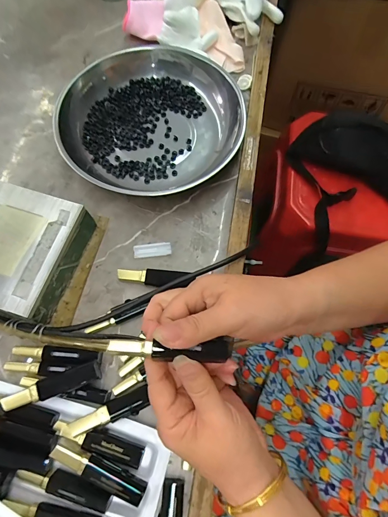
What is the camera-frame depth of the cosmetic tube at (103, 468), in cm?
26.2
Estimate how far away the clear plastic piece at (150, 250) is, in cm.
35.4
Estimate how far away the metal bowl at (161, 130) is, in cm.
38.4
